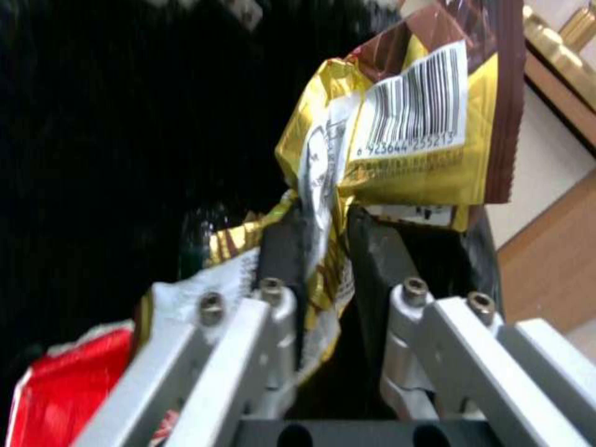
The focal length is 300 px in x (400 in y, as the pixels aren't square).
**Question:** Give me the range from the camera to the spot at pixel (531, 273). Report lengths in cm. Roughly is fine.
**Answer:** That's 33 centimetres.

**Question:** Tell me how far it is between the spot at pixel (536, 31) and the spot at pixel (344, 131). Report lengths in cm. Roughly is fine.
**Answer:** Best guess: 42 centimetres.

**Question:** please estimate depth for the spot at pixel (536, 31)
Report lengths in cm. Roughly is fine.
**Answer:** Roughly 38 centimetres from the viewpoint.

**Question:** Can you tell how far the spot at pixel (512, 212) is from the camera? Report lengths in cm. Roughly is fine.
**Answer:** About 32 centimetres.

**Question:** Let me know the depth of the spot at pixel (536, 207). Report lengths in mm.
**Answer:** The spot at pixel (536, 207) sits about 305 millimetres away.

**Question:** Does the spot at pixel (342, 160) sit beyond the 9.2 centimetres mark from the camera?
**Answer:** Yes.

